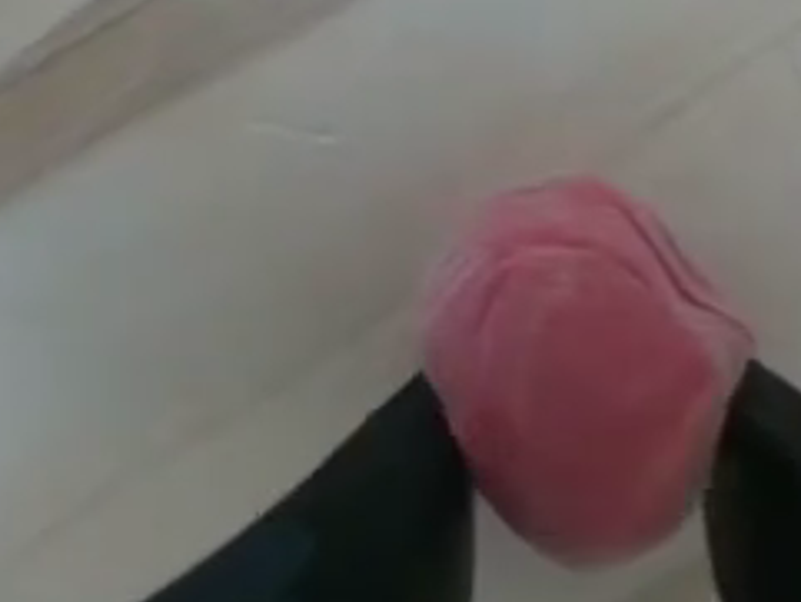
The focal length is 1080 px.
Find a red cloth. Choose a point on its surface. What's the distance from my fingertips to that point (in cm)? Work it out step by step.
Where the fingertips would meet: at (582, 408), depth ≈ 11.0 cm
Red cloth: at (586, 344), depth ≈ 9.6 cm
Forward = object depth − fingertip depth = 9.6 − 11.0 = -1.4 cm
Right of the fingertips ≈ -0.1 cm
Down from the fingertips ≈ -0.8 cm
Straight-line distance = √(forward² + right² + down²) = √((-1.4)² + (-0.1)² + (-0.8)²) = 1.6 cm
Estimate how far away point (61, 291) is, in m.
0.112
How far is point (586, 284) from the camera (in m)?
0.097
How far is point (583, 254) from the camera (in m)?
0.100
